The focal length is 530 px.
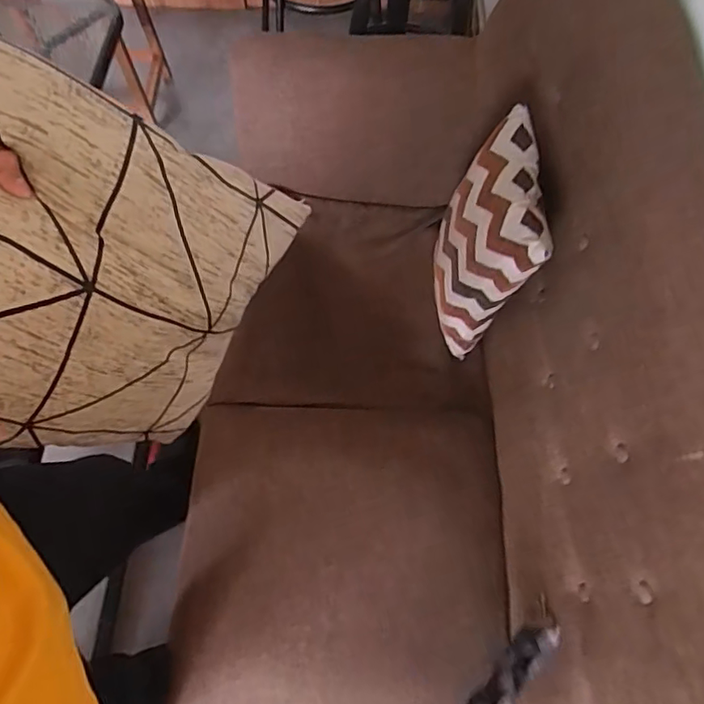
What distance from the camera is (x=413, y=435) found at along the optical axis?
0.883 metres

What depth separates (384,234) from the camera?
45.92 inches

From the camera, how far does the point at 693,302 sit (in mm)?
546

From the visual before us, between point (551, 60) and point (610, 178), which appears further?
point (551, 60)

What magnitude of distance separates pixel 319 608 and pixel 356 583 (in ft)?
0.212

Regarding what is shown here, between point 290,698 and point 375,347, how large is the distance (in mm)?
609

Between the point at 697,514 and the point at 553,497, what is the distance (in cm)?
27.0

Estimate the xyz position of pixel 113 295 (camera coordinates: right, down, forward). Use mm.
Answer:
(-205, -48, 455)

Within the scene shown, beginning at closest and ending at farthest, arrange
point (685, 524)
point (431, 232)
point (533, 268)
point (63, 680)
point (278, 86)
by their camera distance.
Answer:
point (63, 680), point (685, 524), point (533, 268), point (278, 86), point (431, 232)

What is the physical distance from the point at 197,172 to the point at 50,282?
0.157 meters

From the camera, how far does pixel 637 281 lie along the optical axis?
23.99 inches

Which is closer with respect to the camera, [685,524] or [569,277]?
[685,524]

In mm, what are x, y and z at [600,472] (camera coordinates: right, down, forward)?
(320, 155, 683)

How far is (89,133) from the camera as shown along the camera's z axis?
40.6 centimetres

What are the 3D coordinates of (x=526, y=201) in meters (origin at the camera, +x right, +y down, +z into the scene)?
(0.257, -0.222, 0.780)

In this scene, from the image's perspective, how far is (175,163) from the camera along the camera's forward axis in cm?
45.8

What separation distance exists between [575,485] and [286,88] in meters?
0.870

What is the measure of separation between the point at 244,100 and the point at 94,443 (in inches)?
29.74

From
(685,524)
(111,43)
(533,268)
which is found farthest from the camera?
(111,43)

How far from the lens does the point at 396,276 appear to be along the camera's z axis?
1136 mm

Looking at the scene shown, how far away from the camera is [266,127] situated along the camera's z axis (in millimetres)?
1077

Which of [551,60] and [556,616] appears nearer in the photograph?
[556,616]

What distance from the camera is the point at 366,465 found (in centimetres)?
86.6
